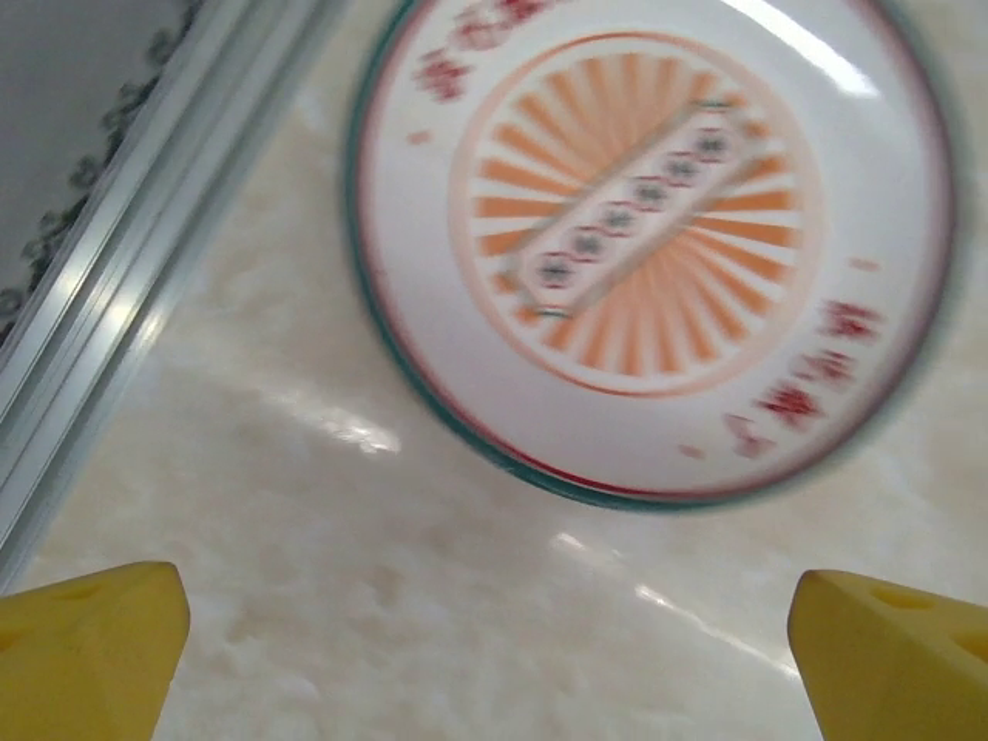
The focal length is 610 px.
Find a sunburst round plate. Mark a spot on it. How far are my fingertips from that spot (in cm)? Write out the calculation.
Where the fingertips would meet: pixel (488, 597), depth ≈ 9.4 cm
Sunburst round plate: pixel (653, 227), depth ≈ 20.4 cm
Ahead = object depth - fingertip depth = 20.4 - 9.4 = 11.0 cm
Right of the fingertips ≈ 5.6 cm
Down from the fingertips ≈ -8.4 cm
Total distance = √(ahead² + right² + down²) = √(11.0² + 5.6² + (-8.4)²) = 14.9 cm
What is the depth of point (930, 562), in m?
0.223
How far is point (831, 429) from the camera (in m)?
0.194
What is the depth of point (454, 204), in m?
0.202
